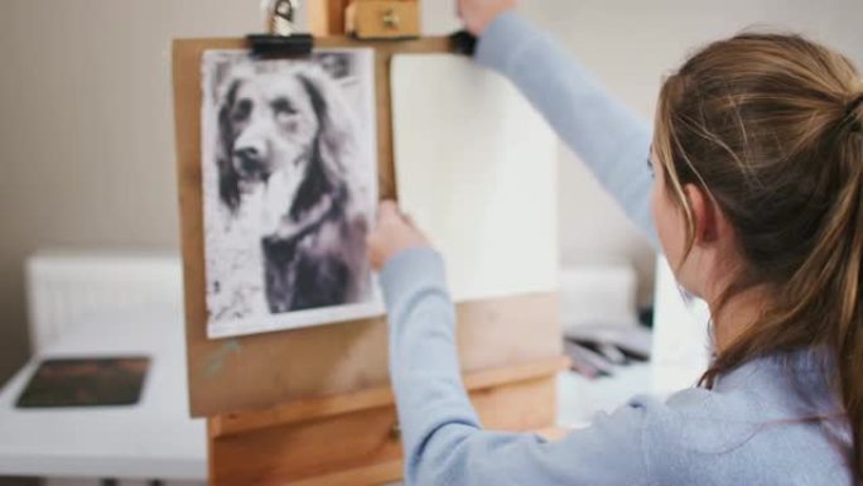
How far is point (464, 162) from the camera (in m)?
0.943
